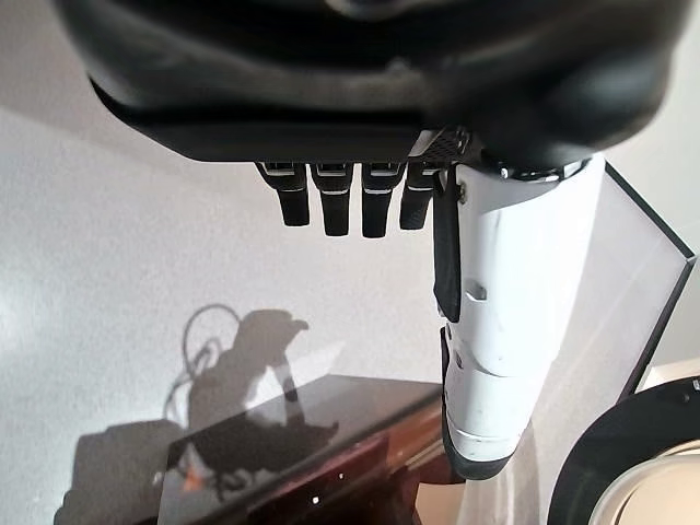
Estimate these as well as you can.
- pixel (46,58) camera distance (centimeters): 67.6
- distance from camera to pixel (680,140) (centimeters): 116.3
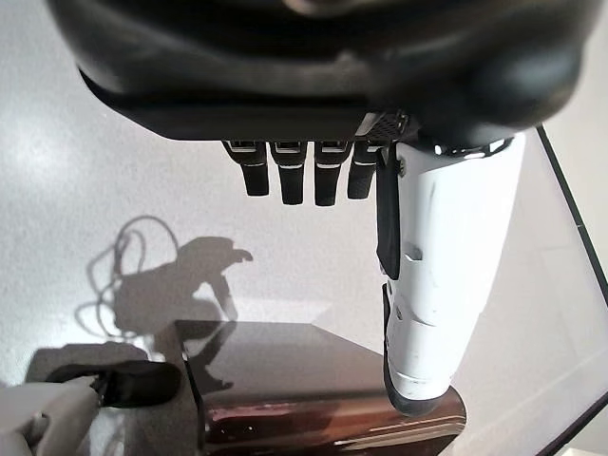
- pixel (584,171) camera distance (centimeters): 134.4
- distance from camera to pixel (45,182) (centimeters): 47.6
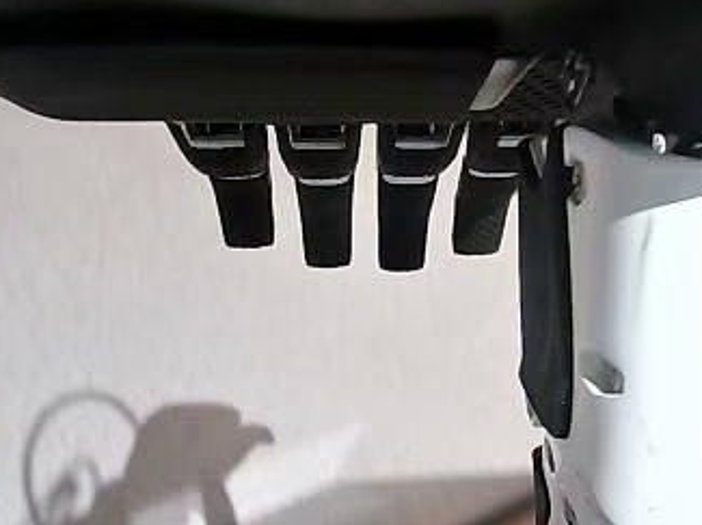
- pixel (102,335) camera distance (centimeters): 62.8
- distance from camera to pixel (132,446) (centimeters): 59.0
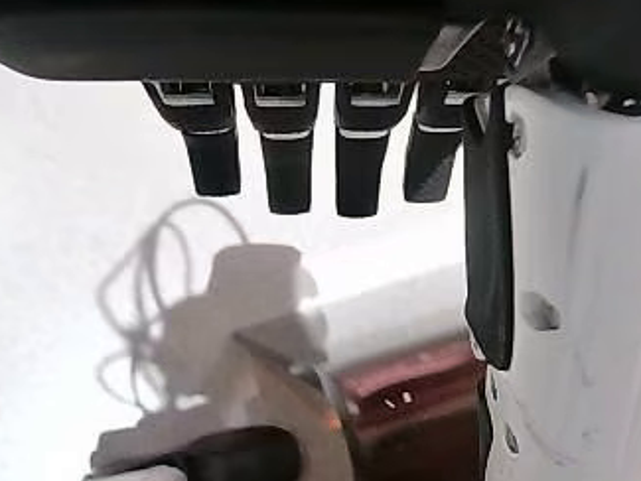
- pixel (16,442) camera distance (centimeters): 50.6
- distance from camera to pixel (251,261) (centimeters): 57.5
